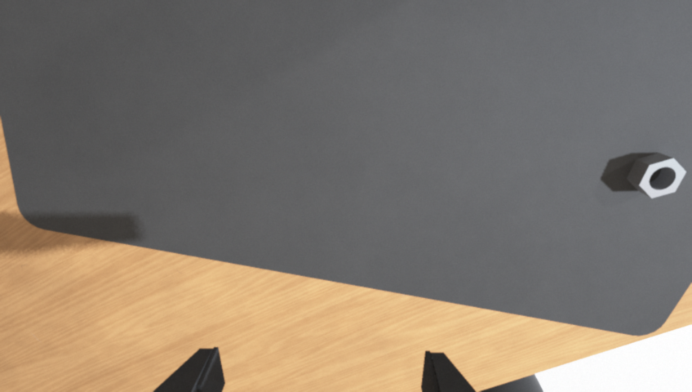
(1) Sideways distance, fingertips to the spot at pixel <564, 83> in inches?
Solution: Right: 4 in.
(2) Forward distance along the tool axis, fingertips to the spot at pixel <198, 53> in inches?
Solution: 4 in.
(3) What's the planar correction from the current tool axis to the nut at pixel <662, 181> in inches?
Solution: Right: 7 in, then up: 1 in.
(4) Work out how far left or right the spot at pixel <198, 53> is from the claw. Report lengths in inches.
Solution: Left: 3 in.
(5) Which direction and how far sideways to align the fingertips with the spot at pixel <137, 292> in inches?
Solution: Left: 5 in.
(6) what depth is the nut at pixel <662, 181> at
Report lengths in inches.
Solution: 8 in.
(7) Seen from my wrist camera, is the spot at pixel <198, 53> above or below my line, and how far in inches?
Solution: Up: 3 in.
